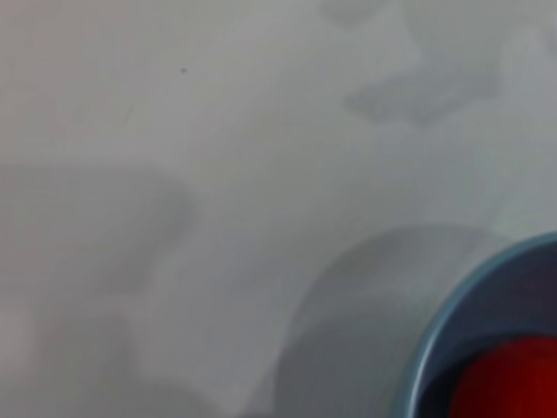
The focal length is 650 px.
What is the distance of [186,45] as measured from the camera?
26.4cm

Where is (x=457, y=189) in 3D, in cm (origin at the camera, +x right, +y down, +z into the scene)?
(7.1, -0.8, 26.7)

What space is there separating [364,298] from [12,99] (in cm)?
15.0

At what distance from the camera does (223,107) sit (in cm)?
25.8

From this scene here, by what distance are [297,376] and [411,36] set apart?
6.05 inches

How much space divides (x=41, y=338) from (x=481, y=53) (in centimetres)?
21.4

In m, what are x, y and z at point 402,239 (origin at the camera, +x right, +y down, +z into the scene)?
(0.047, 0.012, 0.254)

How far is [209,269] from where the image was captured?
0.235 meters

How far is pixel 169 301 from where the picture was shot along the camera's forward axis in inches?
9.01

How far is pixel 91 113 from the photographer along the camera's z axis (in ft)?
0.806

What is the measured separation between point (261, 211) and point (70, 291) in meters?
0.074

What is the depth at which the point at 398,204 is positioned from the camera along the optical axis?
259 millimetres

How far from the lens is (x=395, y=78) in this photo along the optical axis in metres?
0.278

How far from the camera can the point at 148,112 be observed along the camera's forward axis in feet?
0.822

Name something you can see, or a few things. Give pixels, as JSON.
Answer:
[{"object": "orange", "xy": [530, 393]}, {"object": "blue bowl", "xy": [418, 361]}]
